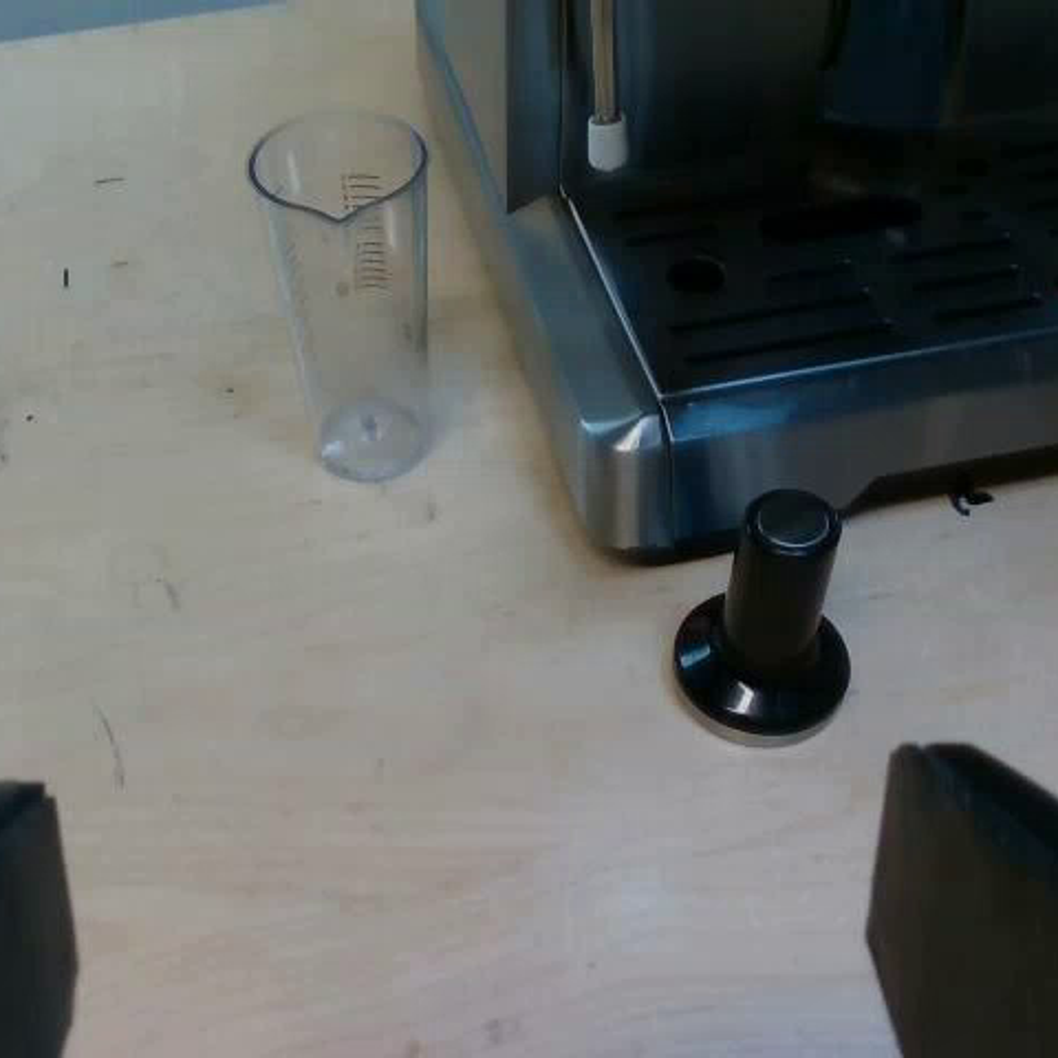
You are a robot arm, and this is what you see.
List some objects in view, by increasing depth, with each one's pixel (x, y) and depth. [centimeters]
1. black coffee tamper: [759, 662]; 37.2 cm
2. clear plastic measuring cup: [342, 197]; 41.5 cm

